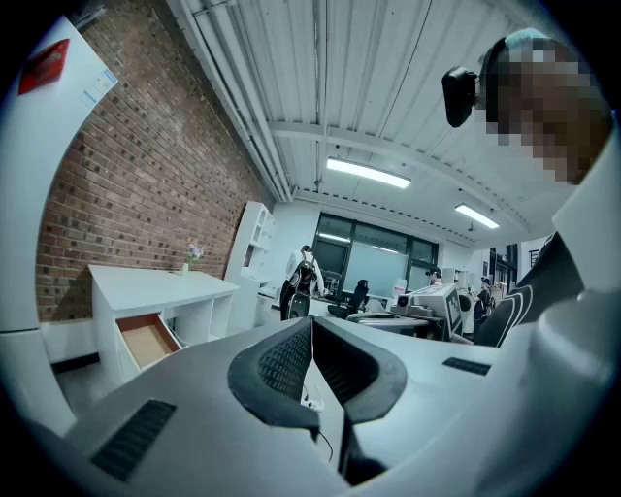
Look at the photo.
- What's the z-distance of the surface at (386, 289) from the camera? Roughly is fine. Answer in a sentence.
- The depth is 3.6m.
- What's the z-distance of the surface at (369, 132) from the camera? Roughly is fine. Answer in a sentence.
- The depth is 1.7m.
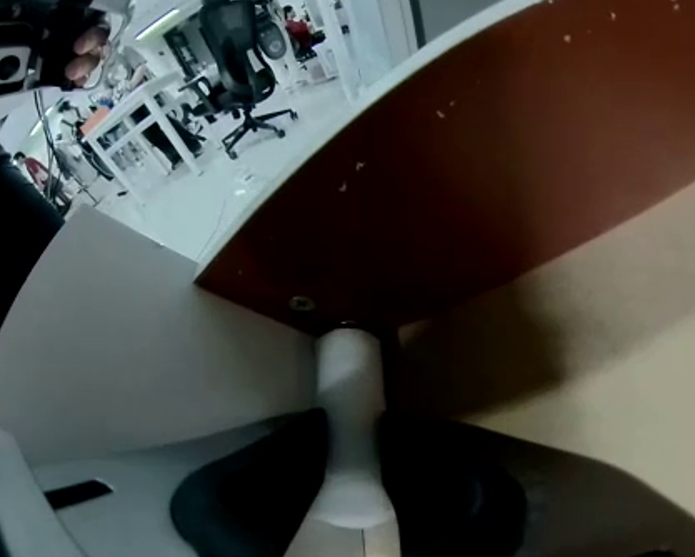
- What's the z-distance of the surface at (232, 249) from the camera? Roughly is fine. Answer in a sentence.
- The depth is 0.1m.
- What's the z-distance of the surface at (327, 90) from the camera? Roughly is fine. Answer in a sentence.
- The depth is 1.8m.
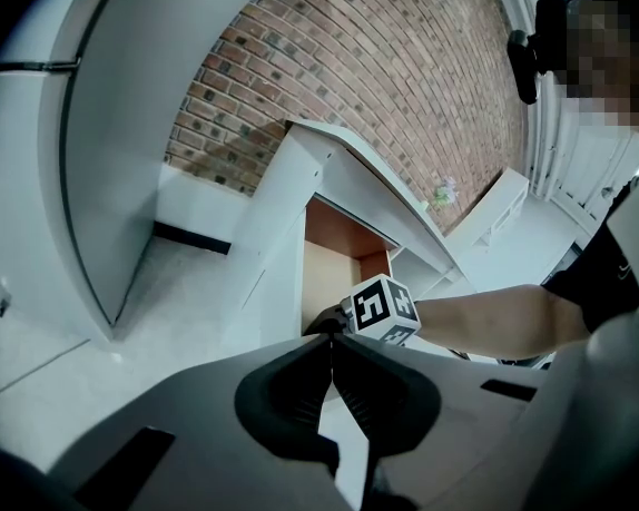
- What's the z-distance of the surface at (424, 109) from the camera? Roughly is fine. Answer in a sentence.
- The depth is 0.7m.
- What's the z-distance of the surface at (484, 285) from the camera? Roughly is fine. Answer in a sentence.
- The depth is 1.8m.
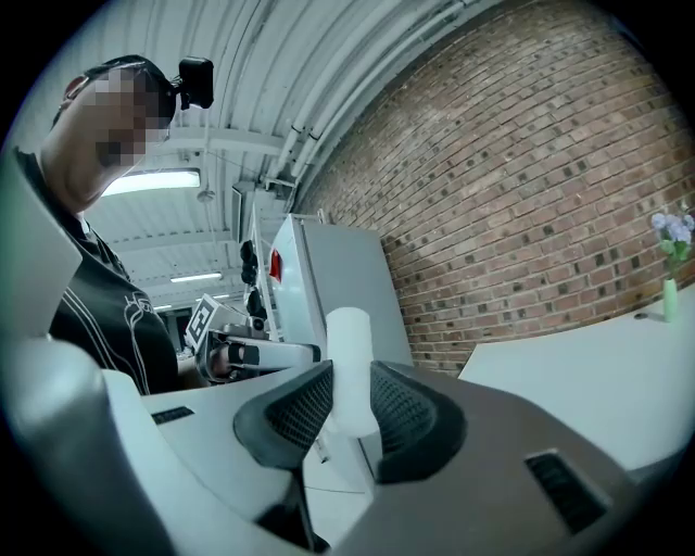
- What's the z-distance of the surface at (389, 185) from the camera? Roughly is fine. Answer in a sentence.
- The depth is 1.0m.
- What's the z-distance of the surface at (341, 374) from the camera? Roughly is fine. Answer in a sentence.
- The depth is 0.1m.
